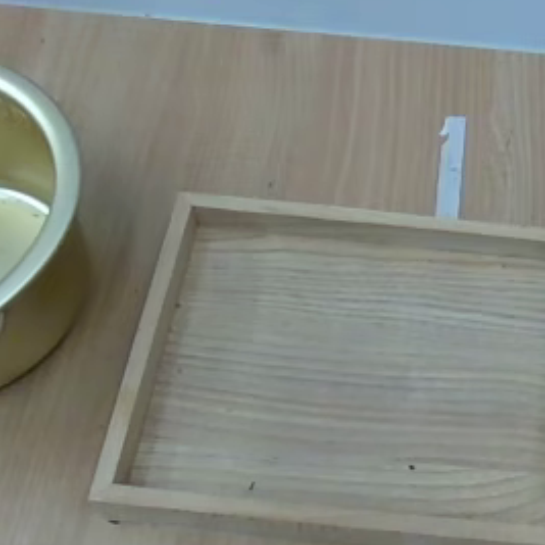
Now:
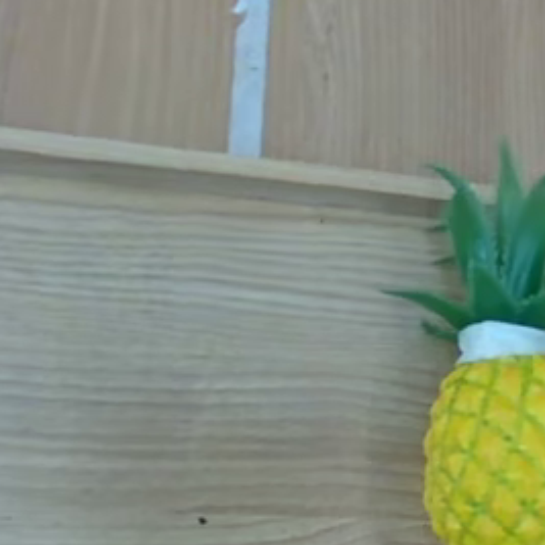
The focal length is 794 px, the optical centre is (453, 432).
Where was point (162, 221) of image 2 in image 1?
[389, 265]
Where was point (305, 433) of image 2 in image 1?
[489, 410]
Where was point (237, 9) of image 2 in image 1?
[442, 132]
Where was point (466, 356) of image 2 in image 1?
out of view
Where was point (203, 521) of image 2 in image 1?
[412, 467]
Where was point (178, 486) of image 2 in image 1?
[395, 442]
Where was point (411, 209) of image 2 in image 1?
out of view
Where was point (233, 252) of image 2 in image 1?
[439, 286]
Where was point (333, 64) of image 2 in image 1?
[511, 166]
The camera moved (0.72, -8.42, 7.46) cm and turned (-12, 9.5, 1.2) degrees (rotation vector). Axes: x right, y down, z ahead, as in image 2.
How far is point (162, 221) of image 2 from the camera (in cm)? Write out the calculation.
Same point in image 1: (389, 265)
Lens distortion: small
Without the rotation = (389, 265) rotated by (12, -9.5, -1.2) degrees = (238, 75)
Parallax in y = 75 − 221 = -146 px
Pixels from centre = 75 − 432 = -357 px
Depth = (focal length × move down − pixels from centre × move ahead) ÷ parallax = (794 × (-8.42) − (-357) × 7.46) ÷ (-146) = (-6685.48 − (-2663.22)) ÷ (-146) = -4022.26 ÷ (-146) = 27.5 cm
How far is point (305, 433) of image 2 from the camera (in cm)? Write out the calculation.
Same point in image 1: (489, 410)
Lens distortion: small
Without the rotation = (489, 410) rotated by (12, -9.5, -1.2) degrees = (353, 240)
Parallax in y = 240 − 433 = -193 px
Pixels from centre = 240 − 432 = -192 px
Depth = (focal length × move down − pixels from centre × move ahead) ÷ parallax = (794 × (-8.42) − (-192) × 7.46) ÷ (-193) = (-6685.48 − (-1432.32)) ÷ (-193) = -5253.16 ÷ (-193) = 27.2 cm
